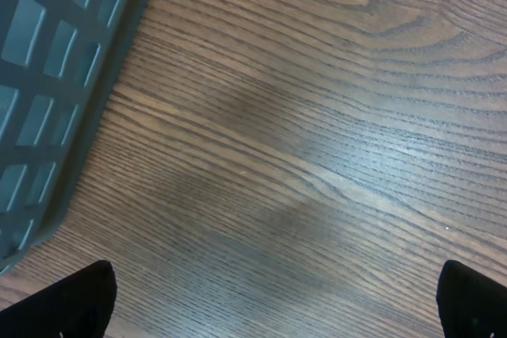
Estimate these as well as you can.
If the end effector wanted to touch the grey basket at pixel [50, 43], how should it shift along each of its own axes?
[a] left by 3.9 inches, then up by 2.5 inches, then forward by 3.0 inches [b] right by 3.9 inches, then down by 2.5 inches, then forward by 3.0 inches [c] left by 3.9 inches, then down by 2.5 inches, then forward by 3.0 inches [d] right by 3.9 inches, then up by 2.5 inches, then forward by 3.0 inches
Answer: a
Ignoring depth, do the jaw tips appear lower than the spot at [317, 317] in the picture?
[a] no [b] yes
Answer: a
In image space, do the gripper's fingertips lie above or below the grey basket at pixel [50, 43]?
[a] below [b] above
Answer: a
